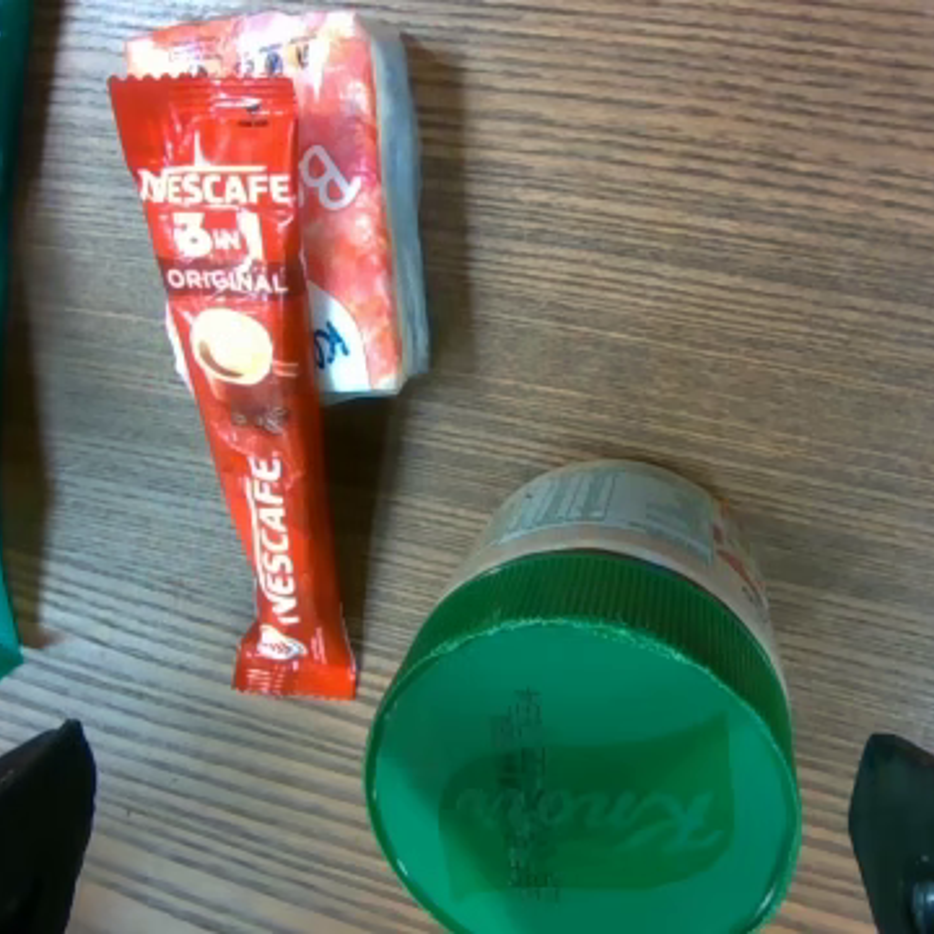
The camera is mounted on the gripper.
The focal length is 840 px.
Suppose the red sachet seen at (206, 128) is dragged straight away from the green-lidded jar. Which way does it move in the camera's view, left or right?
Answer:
left
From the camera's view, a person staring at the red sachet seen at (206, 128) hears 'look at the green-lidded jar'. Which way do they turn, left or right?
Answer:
right
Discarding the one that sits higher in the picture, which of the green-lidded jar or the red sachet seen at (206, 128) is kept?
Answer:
the green-lidded jar
